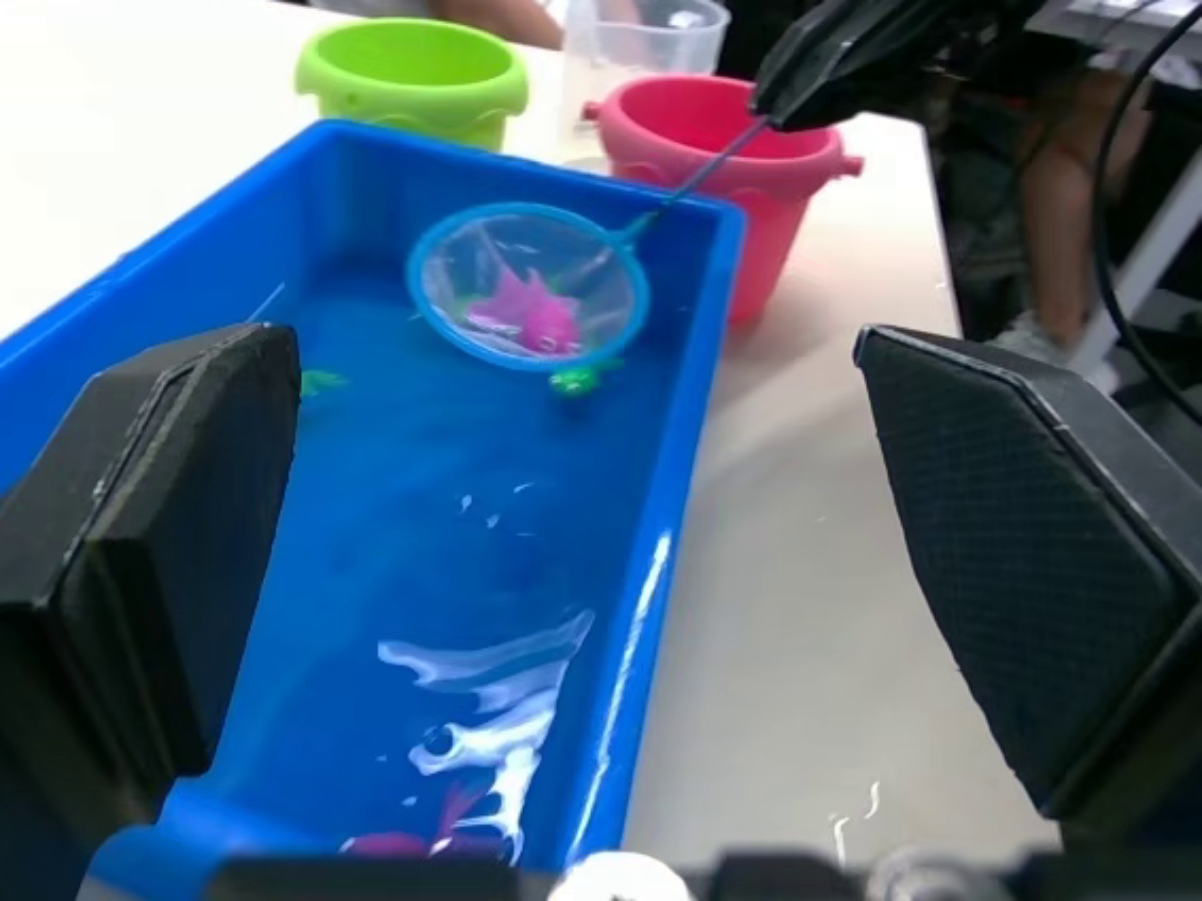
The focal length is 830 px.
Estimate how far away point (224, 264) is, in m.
0.301
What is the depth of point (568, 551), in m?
0.264
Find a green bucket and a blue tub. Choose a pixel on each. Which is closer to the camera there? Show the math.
Green bucket: pixel (440, 94), depth ≈ 36.6 cm
Blue tub: pixel (449, 661), depth ≈ 23.1 cm
Compare the depths: 23.1 < 36.6
Answer: blue tub
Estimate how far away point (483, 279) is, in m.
0.322
